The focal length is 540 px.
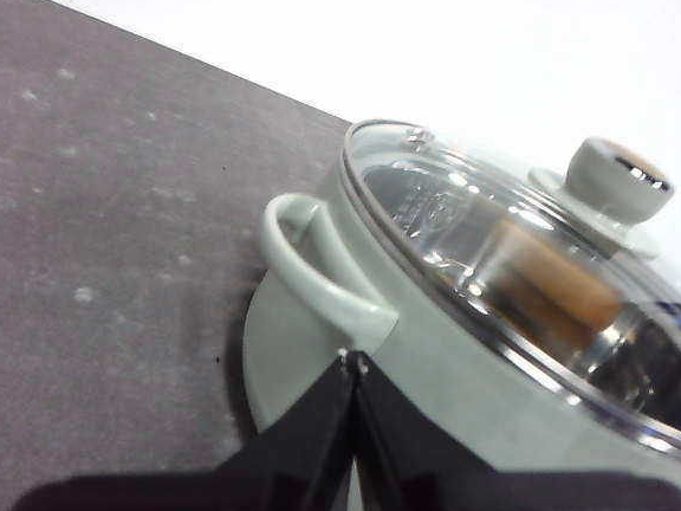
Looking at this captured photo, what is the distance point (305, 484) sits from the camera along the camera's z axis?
7.4 centimetres

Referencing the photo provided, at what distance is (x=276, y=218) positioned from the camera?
7.95 inches

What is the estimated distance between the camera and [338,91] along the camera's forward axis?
77.2 centimetres

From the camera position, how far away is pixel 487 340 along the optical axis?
17.5cm

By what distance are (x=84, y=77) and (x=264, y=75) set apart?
27.7 centimetres

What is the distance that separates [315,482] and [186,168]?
0.414 meters

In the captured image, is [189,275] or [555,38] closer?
[189,275]

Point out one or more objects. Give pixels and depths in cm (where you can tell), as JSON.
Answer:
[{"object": "steamer", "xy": [462, 377], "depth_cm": 17.9}, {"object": "lid", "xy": [523, 273]}, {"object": "orange-yellow corn", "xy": [544, 288], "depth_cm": 31.5}]

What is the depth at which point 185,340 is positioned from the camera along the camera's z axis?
30.1 centimetres

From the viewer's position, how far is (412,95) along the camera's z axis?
2.623ft

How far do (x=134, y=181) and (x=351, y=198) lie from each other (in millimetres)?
248

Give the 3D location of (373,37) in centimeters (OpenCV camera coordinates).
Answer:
(4.5, -29.8, 73.7)

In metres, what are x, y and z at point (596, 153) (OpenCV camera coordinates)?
(0.114, -0.045, 0.237)

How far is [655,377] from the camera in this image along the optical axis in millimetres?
282

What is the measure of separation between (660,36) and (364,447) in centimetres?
91.2

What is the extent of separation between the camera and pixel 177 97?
57.2 centimetres

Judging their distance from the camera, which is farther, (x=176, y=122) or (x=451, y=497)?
(x=176, y=122)

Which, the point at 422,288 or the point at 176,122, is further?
the point at 176,122
